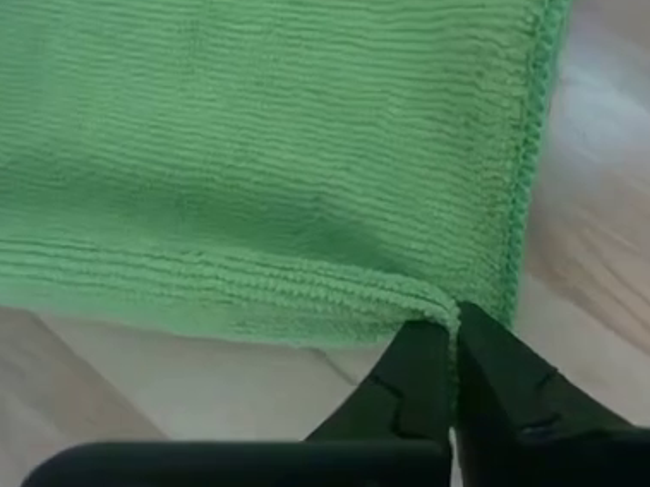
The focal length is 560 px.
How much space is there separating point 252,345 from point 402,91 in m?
0.07

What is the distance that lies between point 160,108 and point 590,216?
108mm

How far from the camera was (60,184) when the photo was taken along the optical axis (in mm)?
153

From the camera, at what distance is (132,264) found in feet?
0.39

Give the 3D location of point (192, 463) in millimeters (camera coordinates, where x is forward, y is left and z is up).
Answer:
(36, 8, -14)

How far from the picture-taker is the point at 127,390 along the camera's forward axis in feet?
0.47

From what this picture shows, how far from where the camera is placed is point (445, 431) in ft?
0.20

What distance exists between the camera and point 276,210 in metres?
0.14

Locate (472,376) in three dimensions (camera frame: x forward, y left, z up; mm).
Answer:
(77, -21, -19)

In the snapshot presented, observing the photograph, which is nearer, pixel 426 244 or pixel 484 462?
pixel 484 462

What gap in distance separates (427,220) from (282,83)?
1.96 inches

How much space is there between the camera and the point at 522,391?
68 millimetres

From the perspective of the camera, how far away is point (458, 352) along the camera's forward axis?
8.3 centimetres

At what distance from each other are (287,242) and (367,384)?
0.07 meters

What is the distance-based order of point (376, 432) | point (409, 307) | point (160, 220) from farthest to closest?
point (160, 220), point (409, 307), point (376, 432)

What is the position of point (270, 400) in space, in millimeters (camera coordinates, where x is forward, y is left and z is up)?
(132, 12, -36)

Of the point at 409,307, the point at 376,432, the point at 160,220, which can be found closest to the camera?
the point at 376,432

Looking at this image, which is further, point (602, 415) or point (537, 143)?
point (537, 143)

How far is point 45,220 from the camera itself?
0.497 feet

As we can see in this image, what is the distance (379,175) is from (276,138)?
28 millimetres

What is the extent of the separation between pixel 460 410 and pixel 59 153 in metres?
0.12

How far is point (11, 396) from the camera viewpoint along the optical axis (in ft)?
0.53

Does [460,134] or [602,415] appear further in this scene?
[460,134]
